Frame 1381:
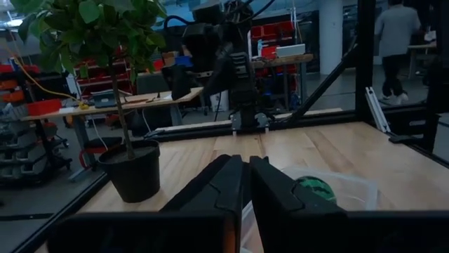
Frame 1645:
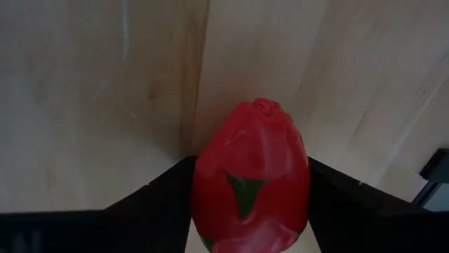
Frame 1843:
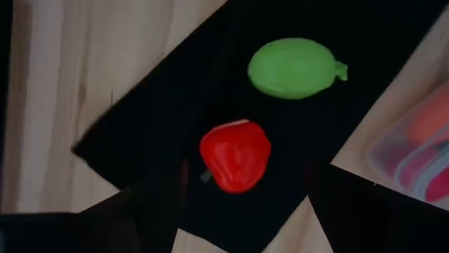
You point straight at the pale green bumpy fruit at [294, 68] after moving 0.038 m to the right and 0.040 m up.
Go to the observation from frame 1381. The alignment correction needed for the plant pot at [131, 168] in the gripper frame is 0.196 m to the left and 0.169 m down.
